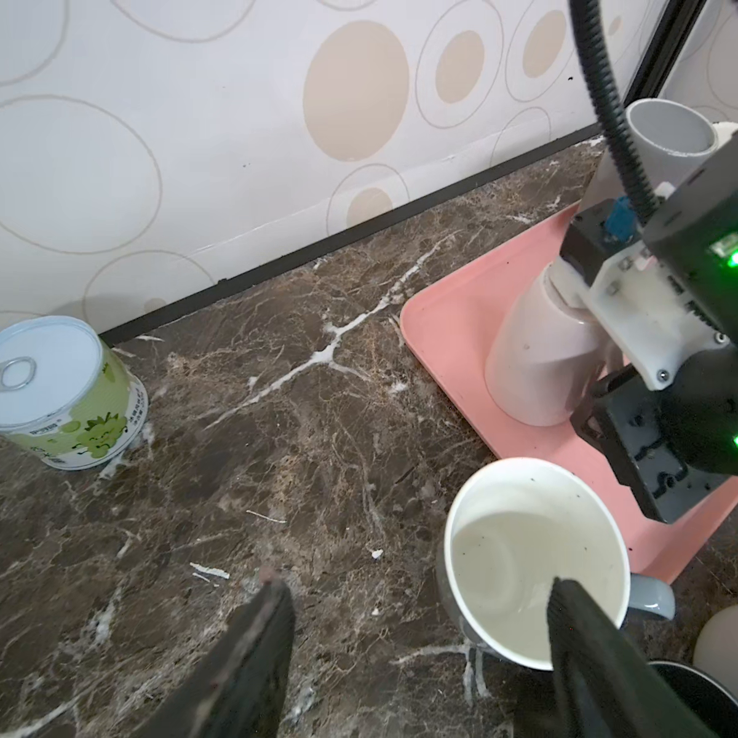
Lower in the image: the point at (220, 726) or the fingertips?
The point at (220, 726) is lower in the image.
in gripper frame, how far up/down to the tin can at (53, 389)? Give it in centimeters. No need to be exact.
The gripper's vertical error to the tin can at (53, 389), expressed in its own frame, is 3 centimeters down.
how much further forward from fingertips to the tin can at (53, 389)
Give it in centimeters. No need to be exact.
Around 15 centimeters forward.
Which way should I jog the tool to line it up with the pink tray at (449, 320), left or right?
Easy: right.
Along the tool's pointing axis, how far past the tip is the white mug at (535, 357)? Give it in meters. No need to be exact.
Approx. 0.18 meters.
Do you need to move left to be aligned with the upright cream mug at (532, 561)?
Nope.
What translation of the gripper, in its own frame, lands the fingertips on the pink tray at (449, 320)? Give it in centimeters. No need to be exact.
Move the gripper 3 centimeters right, 4 centimeters down and 28 centimeters forward.
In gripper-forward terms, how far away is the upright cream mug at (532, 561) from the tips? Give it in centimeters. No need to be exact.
Around 12 centimeters to go.
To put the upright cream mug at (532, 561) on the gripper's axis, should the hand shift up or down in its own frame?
Go down.
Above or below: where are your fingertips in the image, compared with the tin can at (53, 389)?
In the image, the fingertips are below the tin can at (53, 389).
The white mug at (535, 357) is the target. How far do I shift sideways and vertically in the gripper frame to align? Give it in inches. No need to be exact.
The sideways and vertical offset from the gripper's axis to the white mug at (535, 357) is 3 inches right and 1 inch down.
